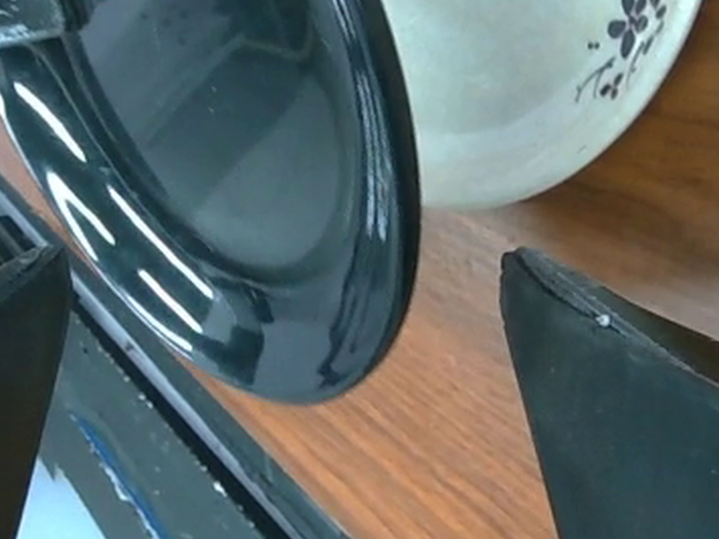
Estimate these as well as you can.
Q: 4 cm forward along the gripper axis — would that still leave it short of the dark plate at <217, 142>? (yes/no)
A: No.
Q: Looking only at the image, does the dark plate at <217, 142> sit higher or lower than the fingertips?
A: Higher.
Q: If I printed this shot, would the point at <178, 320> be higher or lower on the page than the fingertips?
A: Lower.
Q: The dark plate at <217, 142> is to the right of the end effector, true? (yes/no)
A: No.
